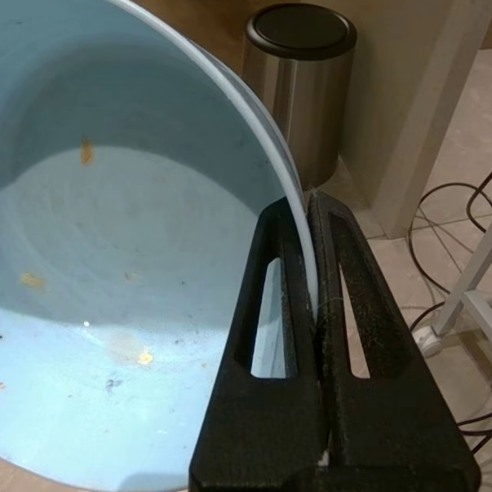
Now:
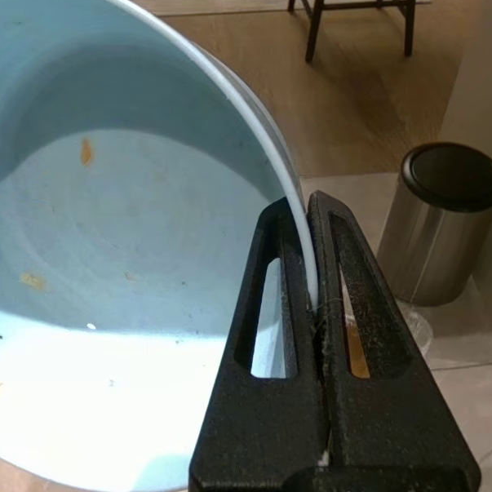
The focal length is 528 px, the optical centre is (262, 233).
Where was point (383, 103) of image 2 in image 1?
[248, 15]
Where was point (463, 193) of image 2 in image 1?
[311, 43]
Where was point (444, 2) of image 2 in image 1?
out of view
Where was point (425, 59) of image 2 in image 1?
out of view
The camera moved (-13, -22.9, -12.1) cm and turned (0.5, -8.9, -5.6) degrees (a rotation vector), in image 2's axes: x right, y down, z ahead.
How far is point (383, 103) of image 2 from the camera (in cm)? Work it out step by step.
Same point in image 1: (248, 15)
Lens distortion: small
Corrected for the turn = (248, 15) rotated by (-0.5, 8.9, 5.6) degrees = (352, 22)
Shift in y = 22 - 103 = -81 px
Pixels from centre = 22 - 233 = -211 px
Depth = (focal length * move down - pixels from centre * move ahead) / shift = (528 * (-22.9) - (-211) * (-12.1)) / (-81) = (-12091.2 - 2553.1) / (-81) = -14644.3 / (-81) = 180.8 cm
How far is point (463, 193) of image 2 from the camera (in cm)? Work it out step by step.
Same point in image 1: (311, 43)
Lens distortion: small
Corrected for the turn = (311, 43) rotated by (-0.5, 8.9, 5.6) degrees = (414, 53)
Shift in y = 53 - 193 = -140 px
Pixels from centre = 53 - 233 = -180 px
Depth = (focal length * move down - pixels from centre * move ahead) / shift = (528 * (-22.9) - (-180) * (-12.1)) / (-140) = (-12091.2 - 2178) / (-140) = -14269.2 / (-140) = 101.9 cm
